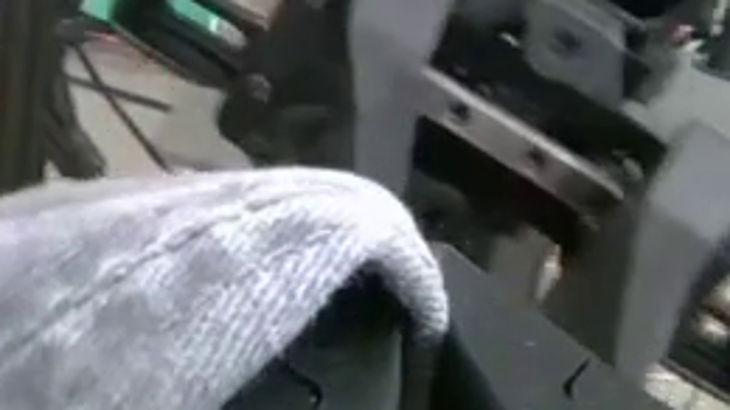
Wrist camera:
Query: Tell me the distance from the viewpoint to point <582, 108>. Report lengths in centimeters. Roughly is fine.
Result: 20
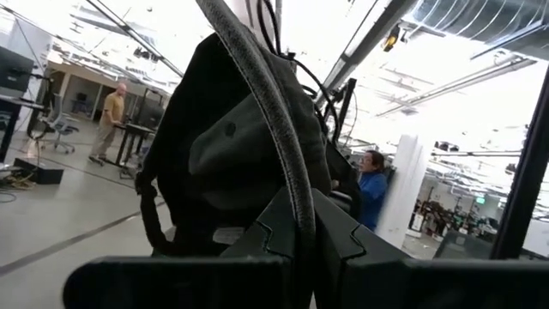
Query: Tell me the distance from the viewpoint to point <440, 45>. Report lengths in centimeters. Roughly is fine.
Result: 308
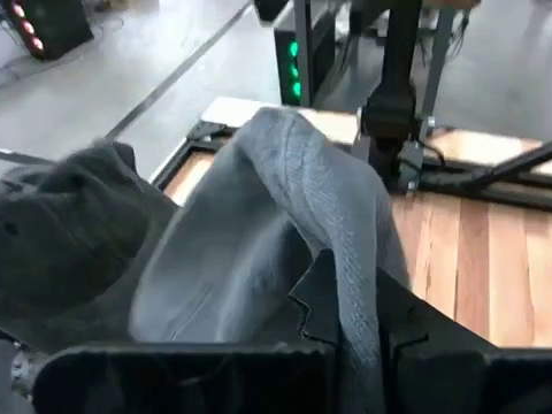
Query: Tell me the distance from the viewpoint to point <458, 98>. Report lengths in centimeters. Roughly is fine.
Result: 226
